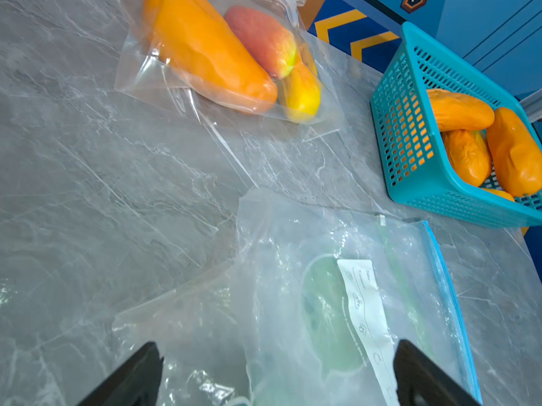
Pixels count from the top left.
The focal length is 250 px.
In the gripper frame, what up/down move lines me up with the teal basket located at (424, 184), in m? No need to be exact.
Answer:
0.03 m down.
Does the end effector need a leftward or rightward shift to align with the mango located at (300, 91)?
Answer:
Right.
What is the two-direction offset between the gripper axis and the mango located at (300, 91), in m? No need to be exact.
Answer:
0.03 m right, then 0.07 m up.
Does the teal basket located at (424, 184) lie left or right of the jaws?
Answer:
Right.
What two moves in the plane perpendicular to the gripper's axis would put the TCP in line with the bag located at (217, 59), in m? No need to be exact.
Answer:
0.06 m left, then 0.10 m up.
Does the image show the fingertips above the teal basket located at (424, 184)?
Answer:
No.
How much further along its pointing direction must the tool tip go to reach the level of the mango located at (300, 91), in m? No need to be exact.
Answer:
0.26 m.
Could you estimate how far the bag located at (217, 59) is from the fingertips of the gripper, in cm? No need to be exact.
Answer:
25 cm.
